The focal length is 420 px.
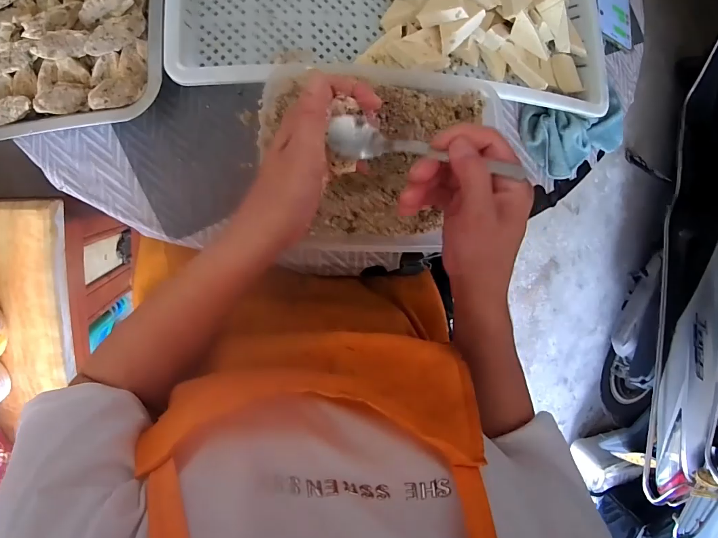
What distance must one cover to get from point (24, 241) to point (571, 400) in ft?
5.658

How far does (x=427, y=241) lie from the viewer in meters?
0.375

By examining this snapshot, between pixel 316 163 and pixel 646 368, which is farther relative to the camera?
pixel 646 368

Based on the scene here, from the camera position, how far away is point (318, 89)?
0.226 metres

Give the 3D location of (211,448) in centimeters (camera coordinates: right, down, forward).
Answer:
(-7.5, 9.8, 20.0)

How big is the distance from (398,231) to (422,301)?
11.5cm

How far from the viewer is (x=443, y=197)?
30.1 centimetres

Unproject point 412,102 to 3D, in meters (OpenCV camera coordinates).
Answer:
(0.053, -0.147, 0.351)

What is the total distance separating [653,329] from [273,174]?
124.1 centimetres

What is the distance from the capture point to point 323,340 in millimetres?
325

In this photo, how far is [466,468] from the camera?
0.740 feet

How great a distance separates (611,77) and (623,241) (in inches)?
44.02

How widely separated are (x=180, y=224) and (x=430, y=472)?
1.016 feet

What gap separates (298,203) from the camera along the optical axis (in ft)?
0.790

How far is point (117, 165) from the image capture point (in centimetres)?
34.2

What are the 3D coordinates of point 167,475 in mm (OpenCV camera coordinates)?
(-94, 110, 181)

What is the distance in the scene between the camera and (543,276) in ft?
4.065

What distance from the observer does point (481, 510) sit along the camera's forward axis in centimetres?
20.2

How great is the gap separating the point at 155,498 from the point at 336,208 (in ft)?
0.838
